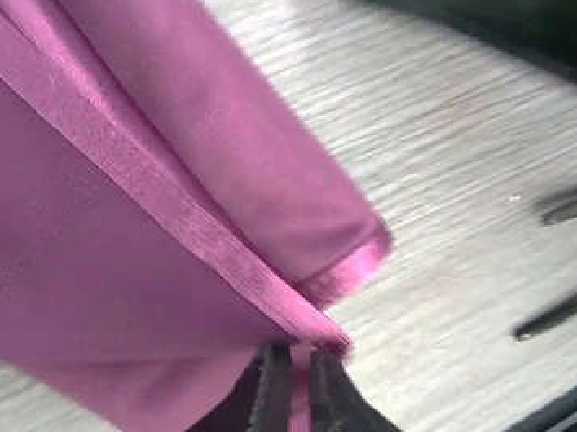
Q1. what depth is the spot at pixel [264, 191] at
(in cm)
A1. 15.8 centimetres

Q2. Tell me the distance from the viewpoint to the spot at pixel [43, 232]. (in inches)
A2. 5.0 inches

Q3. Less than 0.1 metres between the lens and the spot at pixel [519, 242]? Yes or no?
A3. No

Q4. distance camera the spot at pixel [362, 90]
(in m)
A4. 0.172 metres

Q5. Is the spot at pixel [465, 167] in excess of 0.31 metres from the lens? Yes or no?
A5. No

